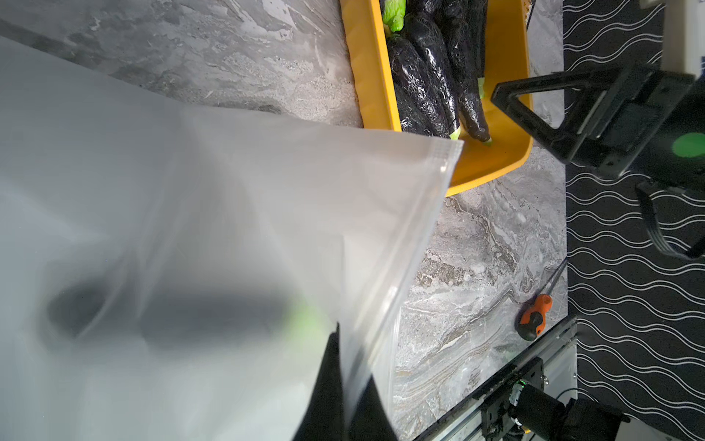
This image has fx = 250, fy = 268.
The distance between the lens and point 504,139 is 13.5 inches.
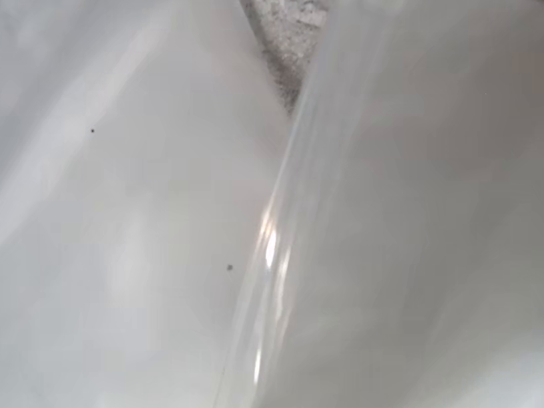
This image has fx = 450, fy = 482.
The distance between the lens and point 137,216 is 6.6 inches.
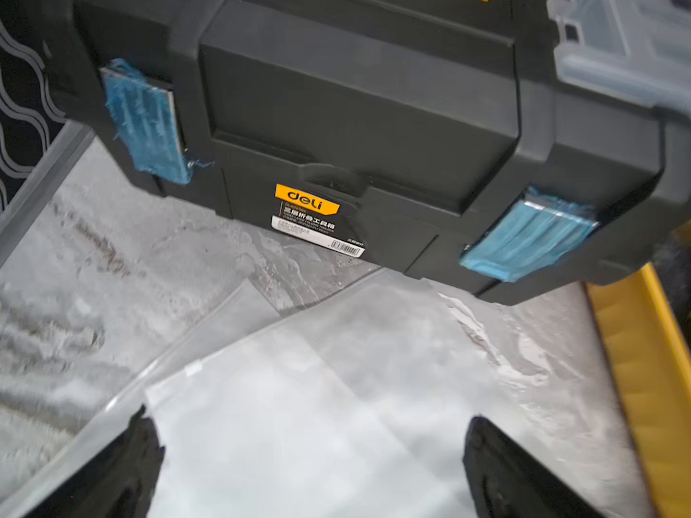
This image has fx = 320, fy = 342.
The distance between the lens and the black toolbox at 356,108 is 6.5 inches.
